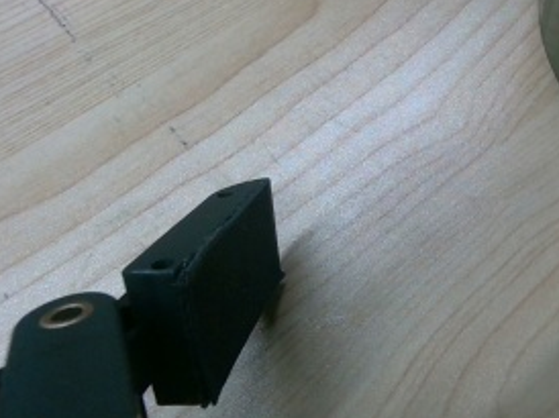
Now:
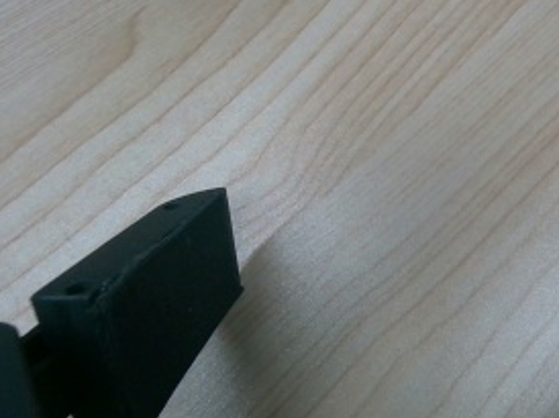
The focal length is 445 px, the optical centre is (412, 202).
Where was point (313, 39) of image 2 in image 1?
[478, 12]
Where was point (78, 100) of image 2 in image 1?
[273, 48]
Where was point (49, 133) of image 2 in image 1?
[250, 73]
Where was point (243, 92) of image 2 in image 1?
[420, 51]
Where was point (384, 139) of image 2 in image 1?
[550, 100]
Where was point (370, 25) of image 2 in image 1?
[528, 4]
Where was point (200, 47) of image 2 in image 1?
[377, 12]
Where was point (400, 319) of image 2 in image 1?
out of view
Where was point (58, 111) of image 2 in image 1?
[255, 55]
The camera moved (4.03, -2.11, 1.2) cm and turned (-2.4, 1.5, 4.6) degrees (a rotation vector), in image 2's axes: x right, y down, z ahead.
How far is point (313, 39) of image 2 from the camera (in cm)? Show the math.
In image 1: (478, 12)
Lens distortion: small
Without the rotation = (478, 12) rotated by (2.4, -1.5, -4.6) degrees = (451, -14)
Disparity in x = 451 - 313 = 138 px
Pixels from centre = 451 - 412 = 39 px
Depth = (focal length * move right - pixels from centre * move ahead) / disparity = (445 * 4.03 - 39 * 1.2) / 138 = (1793.35 - 46.8) / 138 = 1746.55 / 138 = 12.7 cm
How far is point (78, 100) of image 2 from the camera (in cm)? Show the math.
In image 1: (273, 48)
Lens distortion: small
Without the rotation = (273, 48) rotated by (2.4, -1.5, -4.6) degrees = (245, 38)
Disparity in x = 245 - 78 = 167 px
Pixels from centre = 245 - 412 = -167 px
Depth = (focal length * move right - pixels from centre * move ahead) / disparity = (445 * 4.03 - (-167) * 1.2) / 167 = (1793.35 - (-200.4)) / 167 = 1993.75 / 167 = 11.9 cm
